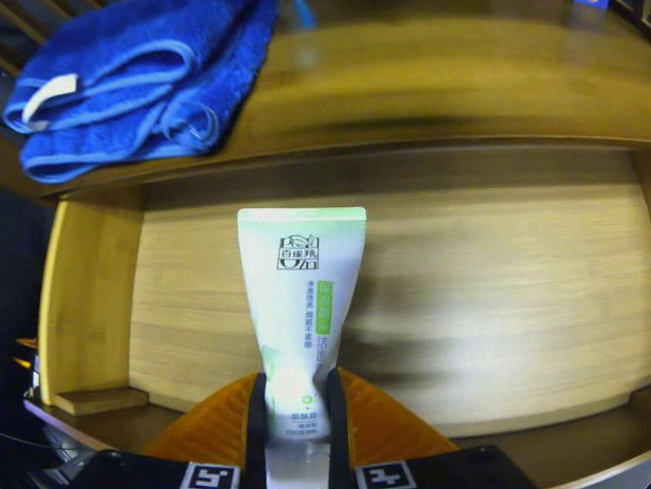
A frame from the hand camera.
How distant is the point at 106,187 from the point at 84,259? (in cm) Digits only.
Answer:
8.9
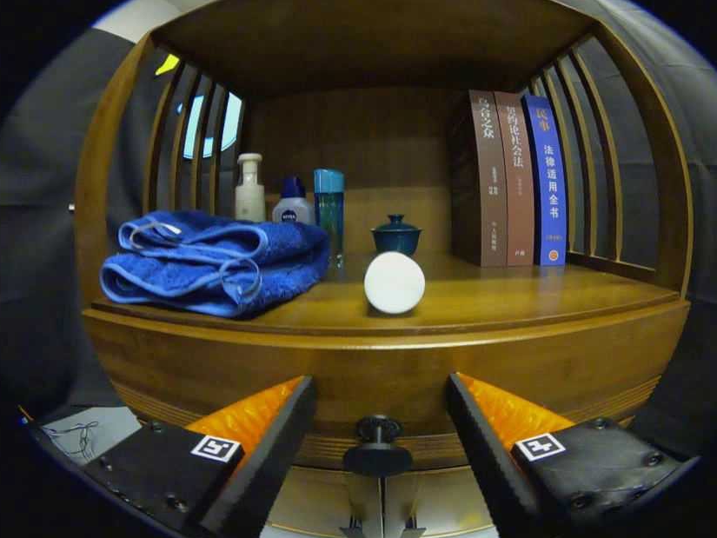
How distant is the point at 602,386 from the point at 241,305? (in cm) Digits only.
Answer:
25.0
